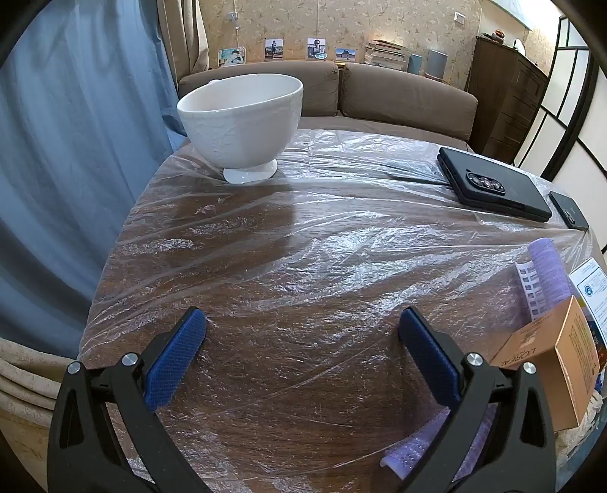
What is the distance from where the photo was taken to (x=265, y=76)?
14.6 centimetres

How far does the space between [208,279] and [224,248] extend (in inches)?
0.86

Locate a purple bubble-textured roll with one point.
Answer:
(550,273)

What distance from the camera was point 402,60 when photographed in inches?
40.31

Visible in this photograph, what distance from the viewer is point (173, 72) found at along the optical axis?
0.896m

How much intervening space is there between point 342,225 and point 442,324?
3.40 inches

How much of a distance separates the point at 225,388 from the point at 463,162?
258 millimetres

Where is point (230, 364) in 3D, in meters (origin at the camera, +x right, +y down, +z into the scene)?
(-0.034, 0.056, 0.099)

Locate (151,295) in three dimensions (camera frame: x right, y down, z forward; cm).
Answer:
(-9.0, 2.9, 11.7)

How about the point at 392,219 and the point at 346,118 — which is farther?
the point at 346,118

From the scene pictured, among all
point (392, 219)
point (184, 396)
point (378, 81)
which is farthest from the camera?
point (378, 81)

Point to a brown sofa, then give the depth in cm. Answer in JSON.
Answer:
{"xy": [398, 99], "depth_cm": 106.6}

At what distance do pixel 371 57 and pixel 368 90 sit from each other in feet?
0.991

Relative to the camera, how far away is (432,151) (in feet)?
0.683

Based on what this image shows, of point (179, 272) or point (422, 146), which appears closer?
point (179, 272)

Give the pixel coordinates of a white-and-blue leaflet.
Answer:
(590, 284)

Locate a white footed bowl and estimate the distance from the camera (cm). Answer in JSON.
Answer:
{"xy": [243, 121], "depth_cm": 11.3}

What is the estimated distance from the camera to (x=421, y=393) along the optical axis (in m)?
0.088

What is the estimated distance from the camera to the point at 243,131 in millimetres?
119

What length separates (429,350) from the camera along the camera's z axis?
7.6 cm

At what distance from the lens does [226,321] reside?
11.2 cm

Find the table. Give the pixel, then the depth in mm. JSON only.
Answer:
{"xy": [266, 379], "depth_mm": 95}
